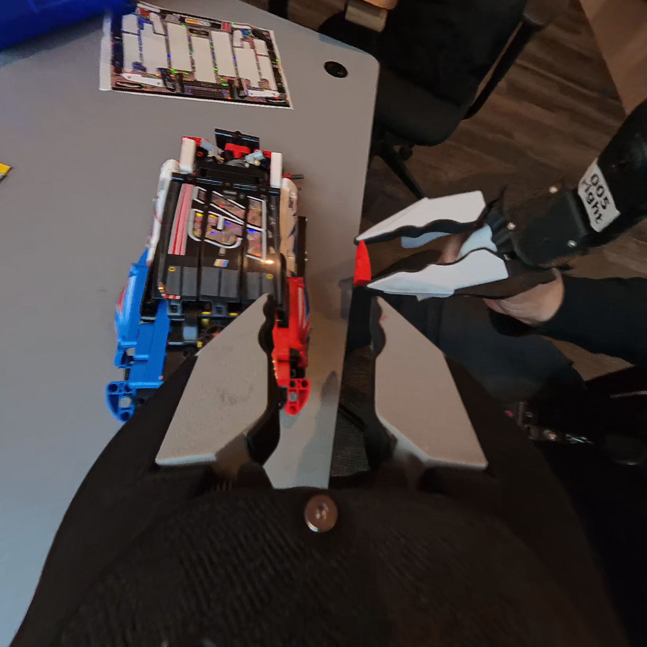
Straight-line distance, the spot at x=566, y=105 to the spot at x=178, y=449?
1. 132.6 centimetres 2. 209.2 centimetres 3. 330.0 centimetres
3
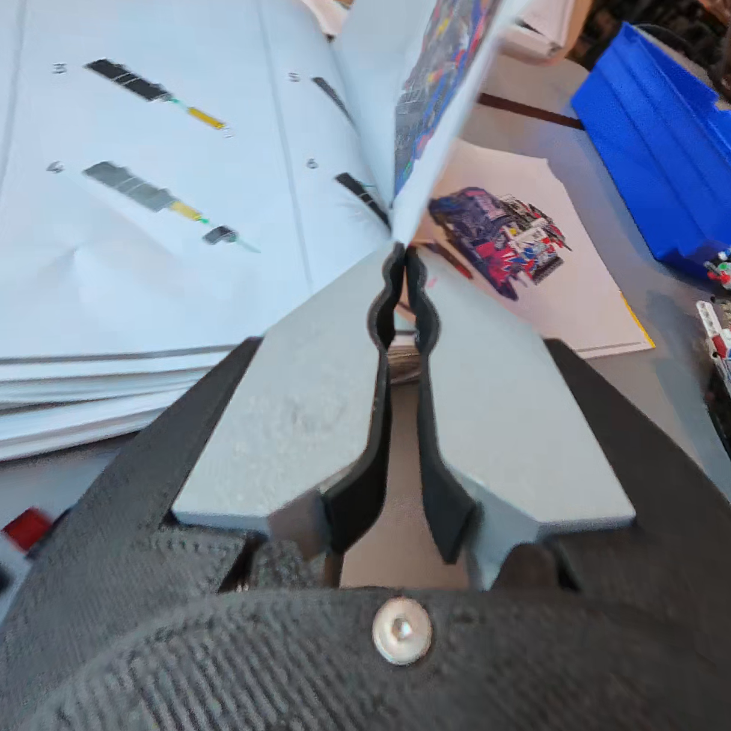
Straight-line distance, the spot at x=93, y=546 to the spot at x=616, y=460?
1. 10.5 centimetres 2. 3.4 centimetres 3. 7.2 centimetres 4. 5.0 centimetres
3
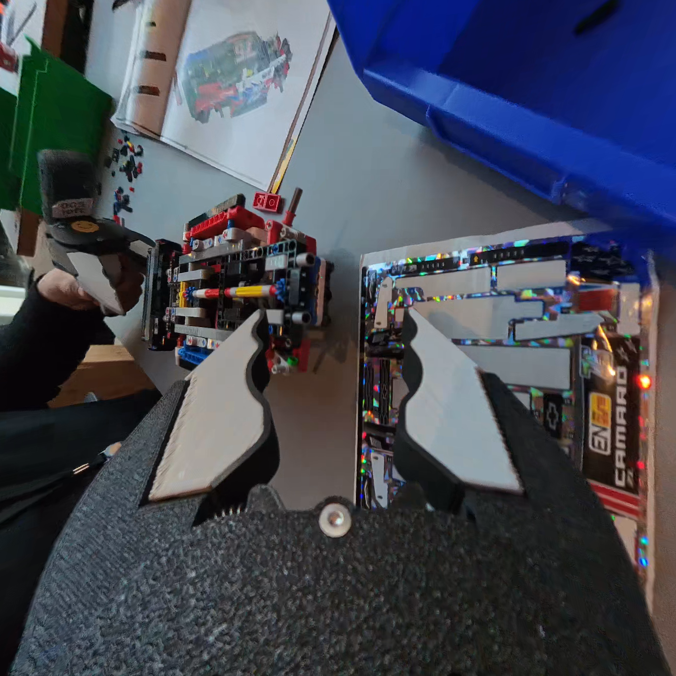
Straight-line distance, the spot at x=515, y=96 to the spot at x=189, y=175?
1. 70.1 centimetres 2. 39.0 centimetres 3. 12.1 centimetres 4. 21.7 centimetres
2
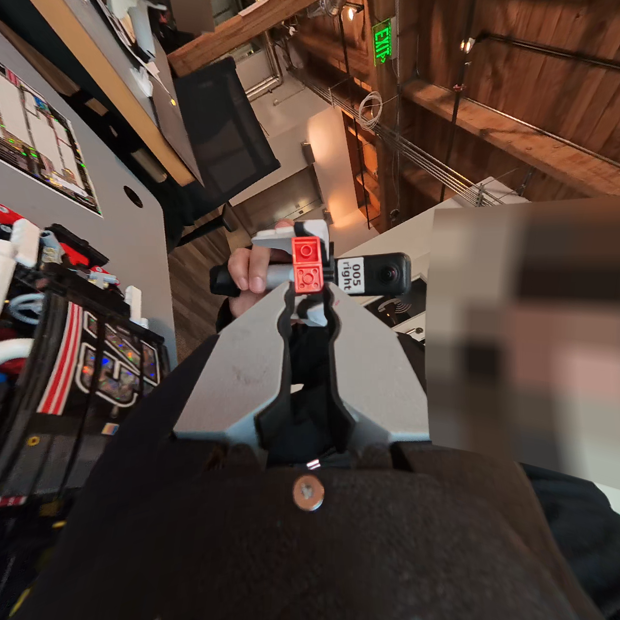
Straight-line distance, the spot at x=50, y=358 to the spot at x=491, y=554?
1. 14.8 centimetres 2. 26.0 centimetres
1
